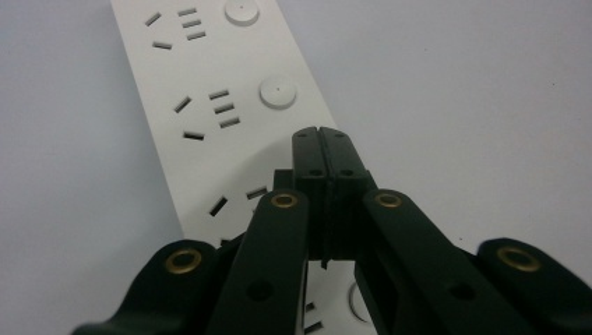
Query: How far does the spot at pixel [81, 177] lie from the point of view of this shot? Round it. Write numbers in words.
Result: thirteen centimetres
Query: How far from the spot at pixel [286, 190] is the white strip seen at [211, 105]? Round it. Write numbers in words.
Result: six centimetres
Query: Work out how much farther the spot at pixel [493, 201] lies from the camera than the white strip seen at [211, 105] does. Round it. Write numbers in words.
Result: three centimetres
